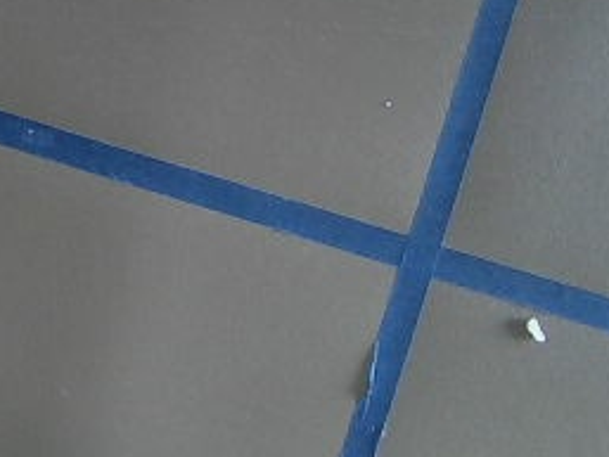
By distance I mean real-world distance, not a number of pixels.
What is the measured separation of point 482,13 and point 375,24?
0.032 metres

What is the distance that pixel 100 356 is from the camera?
1.091ft

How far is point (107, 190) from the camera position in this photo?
0.330m

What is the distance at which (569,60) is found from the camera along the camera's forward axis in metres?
0.345

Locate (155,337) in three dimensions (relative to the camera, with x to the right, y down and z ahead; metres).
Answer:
(-0.045, 0.033, 0.334)

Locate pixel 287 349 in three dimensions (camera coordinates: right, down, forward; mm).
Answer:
(-5, 36, 339)

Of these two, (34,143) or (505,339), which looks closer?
(34,143)

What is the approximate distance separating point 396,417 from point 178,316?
7.2cm

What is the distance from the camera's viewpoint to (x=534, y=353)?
34.9 centimetres

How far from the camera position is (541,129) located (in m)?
0.345

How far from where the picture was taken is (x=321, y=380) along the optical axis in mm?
341

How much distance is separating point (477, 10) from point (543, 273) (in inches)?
3.23

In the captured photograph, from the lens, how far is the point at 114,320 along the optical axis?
33.2 centimetres

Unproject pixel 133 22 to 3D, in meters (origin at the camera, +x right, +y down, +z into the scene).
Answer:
(-0.052, -0.063, 0.328)

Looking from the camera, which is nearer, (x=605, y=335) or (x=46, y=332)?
(x=46, y=332)

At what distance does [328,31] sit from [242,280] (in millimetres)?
80

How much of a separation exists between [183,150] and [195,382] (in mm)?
71

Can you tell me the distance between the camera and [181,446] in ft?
1.107

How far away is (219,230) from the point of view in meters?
0.335

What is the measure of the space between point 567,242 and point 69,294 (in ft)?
0.496
